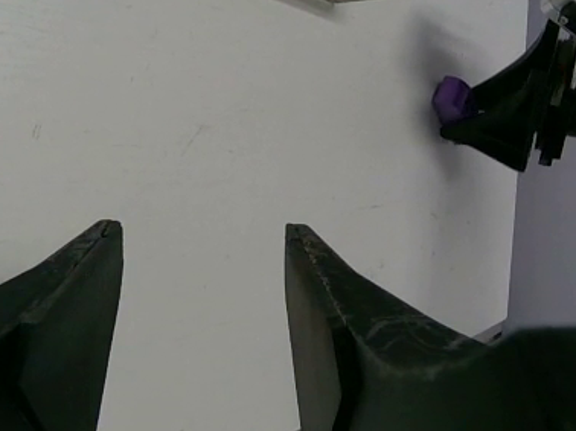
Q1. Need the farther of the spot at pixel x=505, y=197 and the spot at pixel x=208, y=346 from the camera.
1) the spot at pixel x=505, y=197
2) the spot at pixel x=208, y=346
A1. 1) the spot at pixel x=505, y=197

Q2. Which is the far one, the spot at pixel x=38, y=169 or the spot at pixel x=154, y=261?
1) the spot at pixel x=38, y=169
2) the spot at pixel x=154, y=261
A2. 2) the spot at pixel x=154, y=261

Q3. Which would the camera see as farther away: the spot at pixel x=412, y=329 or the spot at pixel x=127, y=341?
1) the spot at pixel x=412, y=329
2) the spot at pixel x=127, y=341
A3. 2) the spot at pixel x=127, y=341

